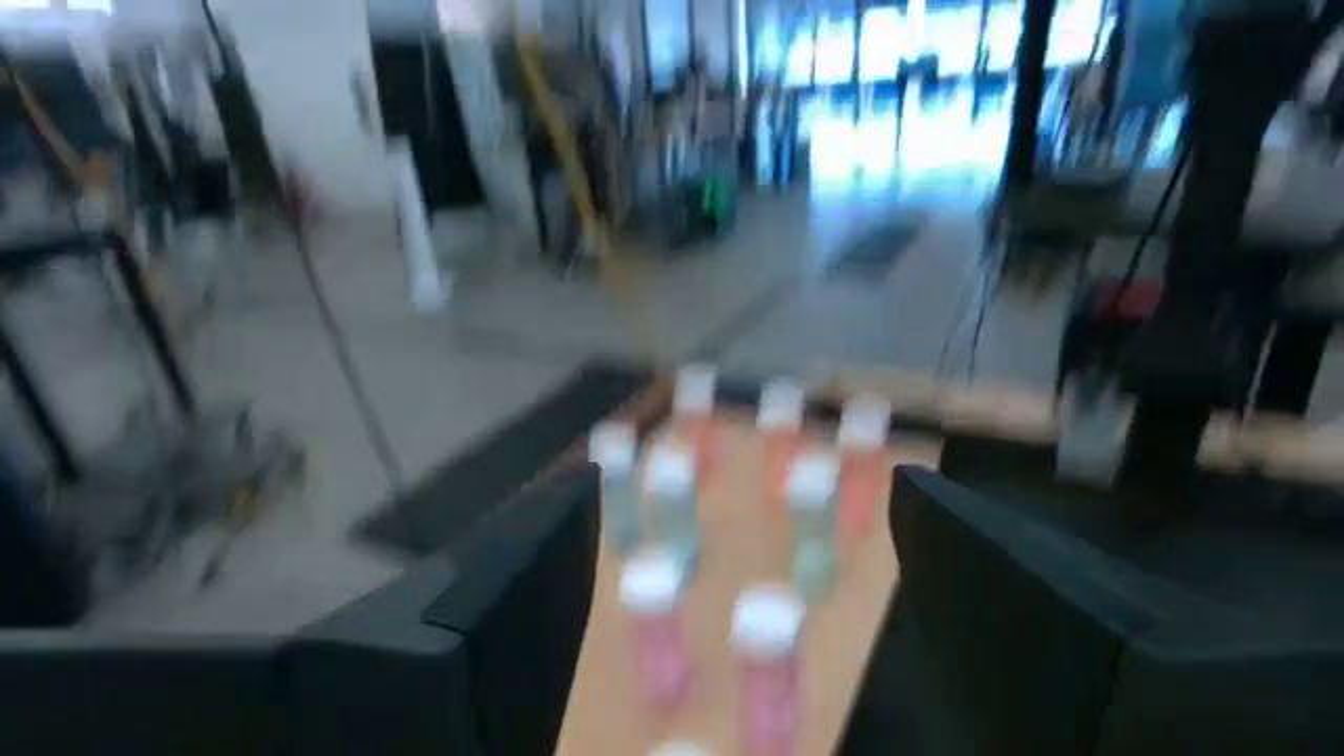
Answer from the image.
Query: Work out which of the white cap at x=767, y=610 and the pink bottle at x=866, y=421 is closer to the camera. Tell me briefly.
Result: Pretty sure it's the white cap.
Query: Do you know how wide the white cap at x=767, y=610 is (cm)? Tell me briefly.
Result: Best guess: 2.6 cm.
